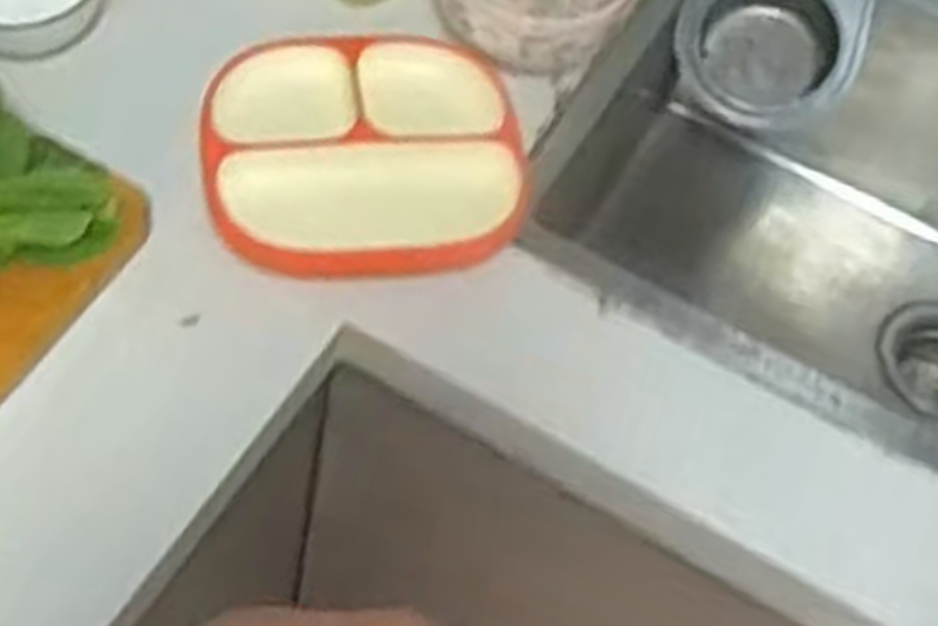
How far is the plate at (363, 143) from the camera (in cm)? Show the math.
Endpoints: (198, 157), (526, 157)
Physical size ≈ 21.2 cm
Size in pixels = 526 - 198 = 328 px
Focal length ≈ 1370 px
Depth = focal length × physical size / size in pixels = 1370 × 21.2 / 328 = 88.5 cm
